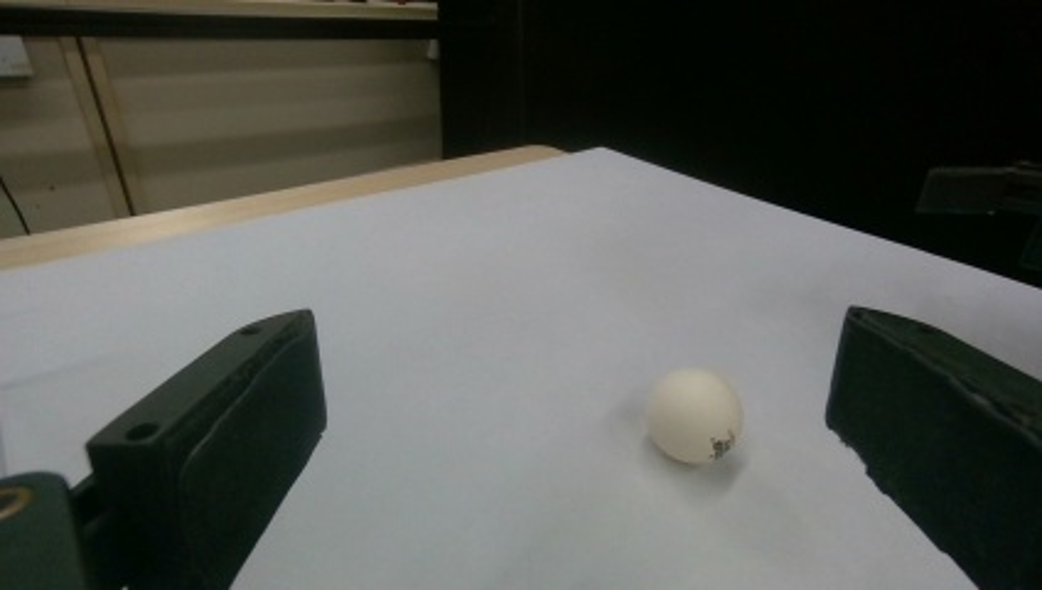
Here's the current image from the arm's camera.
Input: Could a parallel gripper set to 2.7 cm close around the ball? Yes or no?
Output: No.
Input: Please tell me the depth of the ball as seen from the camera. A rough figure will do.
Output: About 21 cm.
